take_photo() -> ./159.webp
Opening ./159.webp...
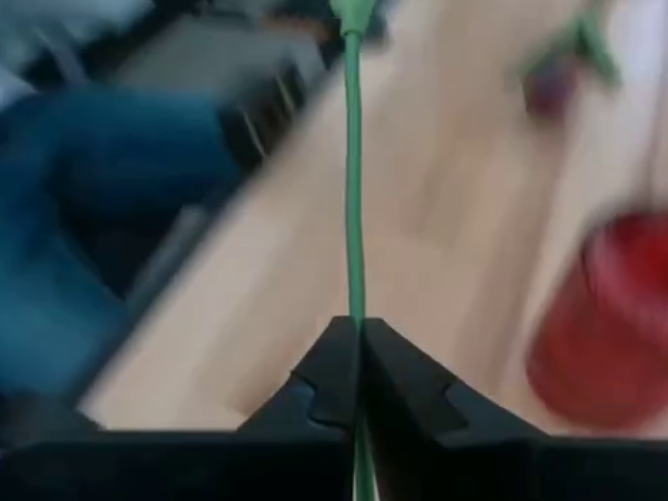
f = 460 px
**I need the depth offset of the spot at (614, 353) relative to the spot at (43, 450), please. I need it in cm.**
Roughly 12.0 centimetres farther from the camera.

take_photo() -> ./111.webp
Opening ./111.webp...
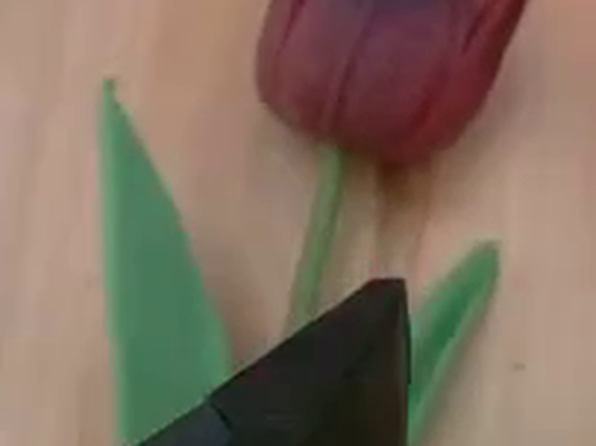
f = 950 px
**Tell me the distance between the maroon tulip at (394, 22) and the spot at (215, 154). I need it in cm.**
Around 4.8 centimetres, point to point.

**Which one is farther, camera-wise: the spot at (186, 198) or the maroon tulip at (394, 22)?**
That's the spot at (186, 198).

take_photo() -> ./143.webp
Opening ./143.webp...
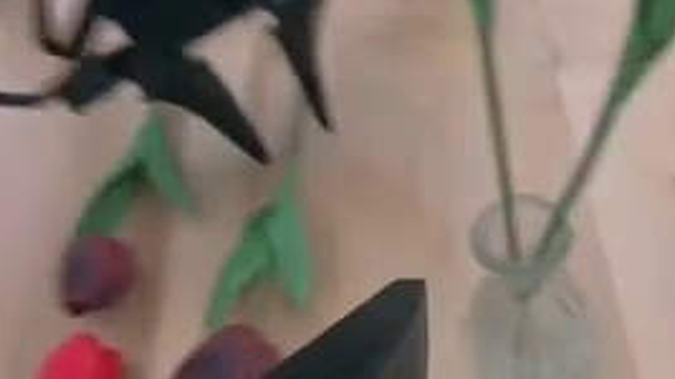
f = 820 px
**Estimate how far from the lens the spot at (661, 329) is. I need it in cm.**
37.3 centimetres from the camera.

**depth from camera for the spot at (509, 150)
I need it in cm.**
About 46.6 centimetres from the camera.

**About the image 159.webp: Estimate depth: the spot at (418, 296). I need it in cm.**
Approximately 24.8 centimetres.

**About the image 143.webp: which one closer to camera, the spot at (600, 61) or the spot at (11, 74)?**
The spot at (600, 61) sits closer.

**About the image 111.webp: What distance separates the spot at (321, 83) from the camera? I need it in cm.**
Estimated at 15.8 centimetres.

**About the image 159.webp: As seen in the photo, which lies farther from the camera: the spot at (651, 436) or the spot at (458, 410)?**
The spot at (651, 436), it's more distant.

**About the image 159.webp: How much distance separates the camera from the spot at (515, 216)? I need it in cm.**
That's 27.0 centimetres.

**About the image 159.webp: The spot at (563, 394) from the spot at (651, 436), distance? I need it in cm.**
Around 4.1 centimetres.

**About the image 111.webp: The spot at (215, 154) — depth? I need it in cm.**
Looks like 18.6 centimetres.

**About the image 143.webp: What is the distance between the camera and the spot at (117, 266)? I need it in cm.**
Approximately 45.2 centimetres.

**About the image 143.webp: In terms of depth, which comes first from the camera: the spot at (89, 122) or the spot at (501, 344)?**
the spot at (501, 344)

